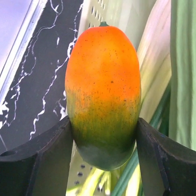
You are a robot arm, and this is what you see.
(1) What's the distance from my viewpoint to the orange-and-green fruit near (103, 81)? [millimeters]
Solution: 107 millimeters
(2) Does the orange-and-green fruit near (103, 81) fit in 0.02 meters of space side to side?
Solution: nope
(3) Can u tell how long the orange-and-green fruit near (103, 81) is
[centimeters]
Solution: 10.5 centimeters
